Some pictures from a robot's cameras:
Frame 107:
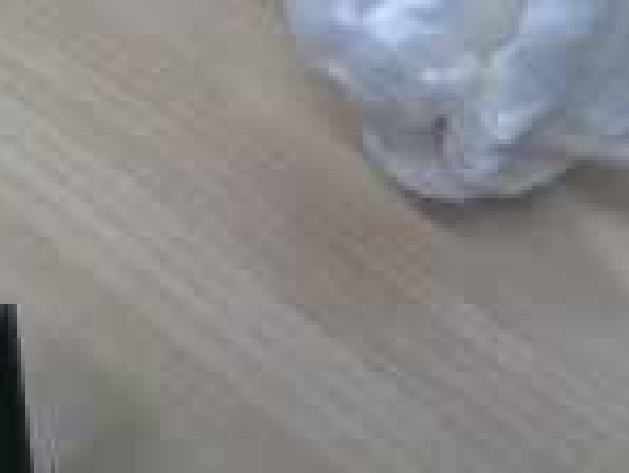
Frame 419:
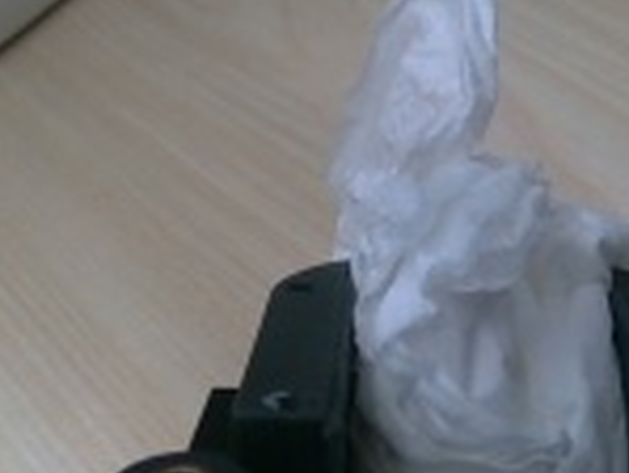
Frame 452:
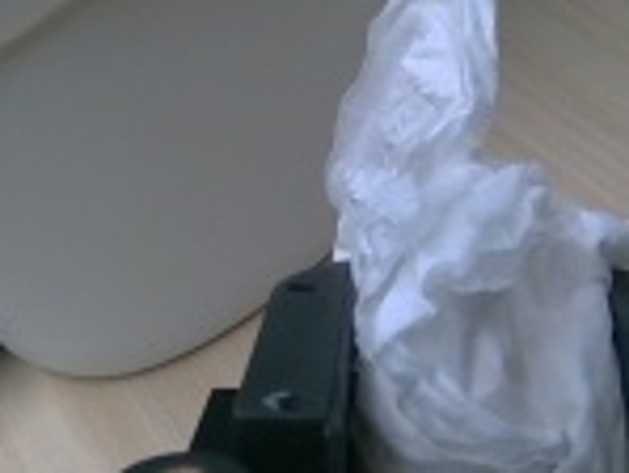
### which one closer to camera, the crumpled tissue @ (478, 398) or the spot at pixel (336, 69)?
crumpled tissue @ (478, 398)

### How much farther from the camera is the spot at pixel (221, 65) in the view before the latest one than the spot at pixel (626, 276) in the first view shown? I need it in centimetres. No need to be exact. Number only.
10

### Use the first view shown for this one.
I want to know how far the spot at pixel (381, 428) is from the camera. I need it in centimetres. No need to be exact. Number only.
10

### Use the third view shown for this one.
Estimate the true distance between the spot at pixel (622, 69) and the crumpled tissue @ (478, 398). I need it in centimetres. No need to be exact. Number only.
26

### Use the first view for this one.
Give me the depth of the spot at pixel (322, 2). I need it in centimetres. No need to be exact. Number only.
10

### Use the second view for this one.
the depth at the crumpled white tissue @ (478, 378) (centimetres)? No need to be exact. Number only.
8

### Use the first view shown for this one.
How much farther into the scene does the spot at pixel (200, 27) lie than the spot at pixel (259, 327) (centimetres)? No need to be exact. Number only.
2

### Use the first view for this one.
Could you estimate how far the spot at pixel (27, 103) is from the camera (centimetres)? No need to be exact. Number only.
12

